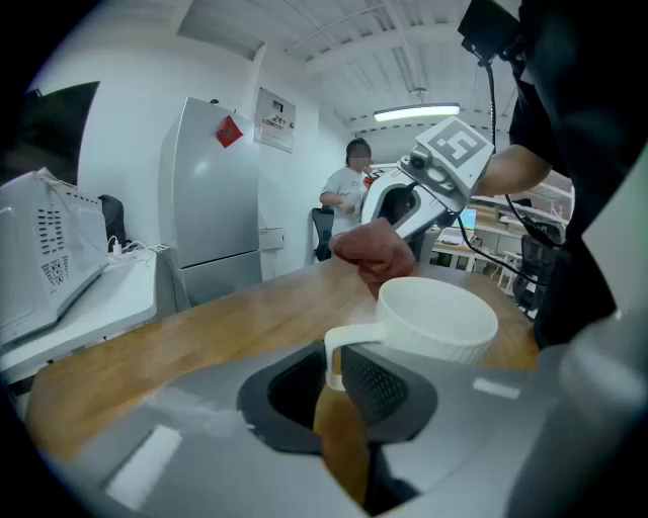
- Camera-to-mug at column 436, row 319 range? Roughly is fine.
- Somewhere near 0.13 meters.
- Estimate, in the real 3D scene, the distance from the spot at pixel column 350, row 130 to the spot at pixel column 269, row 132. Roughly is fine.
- Just about 2.09 meters.
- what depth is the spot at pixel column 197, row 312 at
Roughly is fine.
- Looks like 0.21 meters.
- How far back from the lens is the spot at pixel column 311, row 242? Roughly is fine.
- Somewhere near 1.99 meters.
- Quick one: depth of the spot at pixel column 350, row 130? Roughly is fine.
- Maybe 2.41 meters.
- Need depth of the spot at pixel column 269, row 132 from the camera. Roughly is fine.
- The spot at pixel column 269, row 132 sits about 1.14 meters away.
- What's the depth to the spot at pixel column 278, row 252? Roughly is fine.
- It's about 1.55 meters away.
